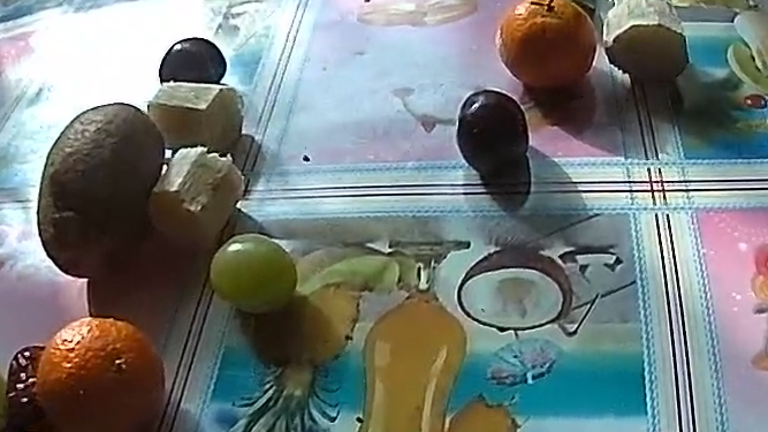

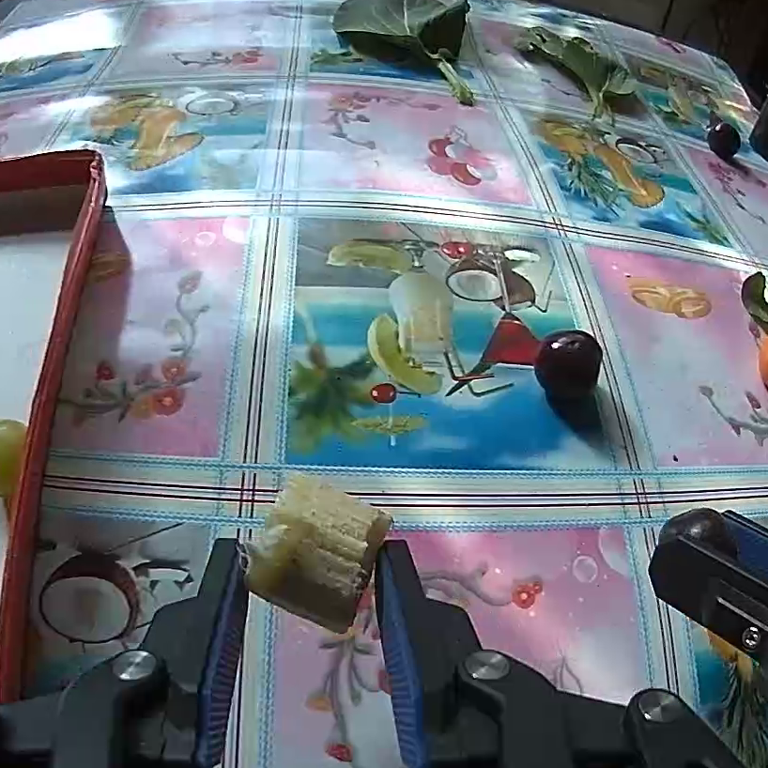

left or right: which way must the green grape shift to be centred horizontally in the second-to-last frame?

right

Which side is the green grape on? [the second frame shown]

left

